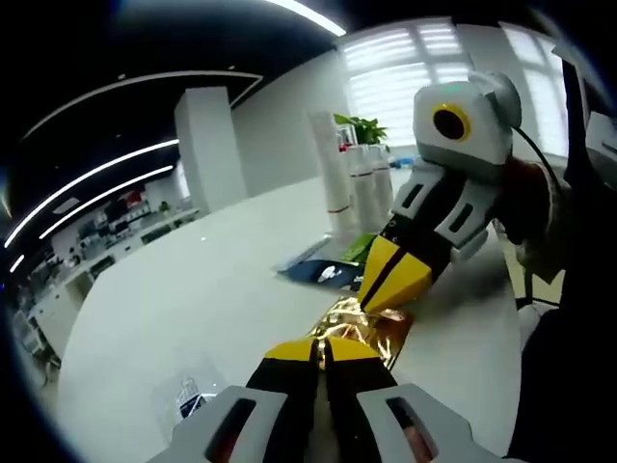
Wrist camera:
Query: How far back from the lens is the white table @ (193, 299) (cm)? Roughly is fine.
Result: 21 cm.
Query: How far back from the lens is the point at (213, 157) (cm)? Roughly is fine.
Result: 237 cm.
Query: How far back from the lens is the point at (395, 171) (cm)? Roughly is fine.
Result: 101 cm.
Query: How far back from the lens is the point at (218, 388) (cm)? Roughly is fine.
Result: 10 cm.
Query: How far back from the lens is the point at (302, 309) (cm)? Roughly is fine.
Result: 17 cm.
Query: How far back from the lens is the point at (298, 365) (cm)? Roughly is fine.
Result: 8 cm.
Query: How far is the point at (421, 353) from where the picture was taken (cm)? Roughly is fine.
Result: 10 cm.
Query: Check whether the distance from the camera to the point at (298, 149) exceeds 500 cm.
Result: No.
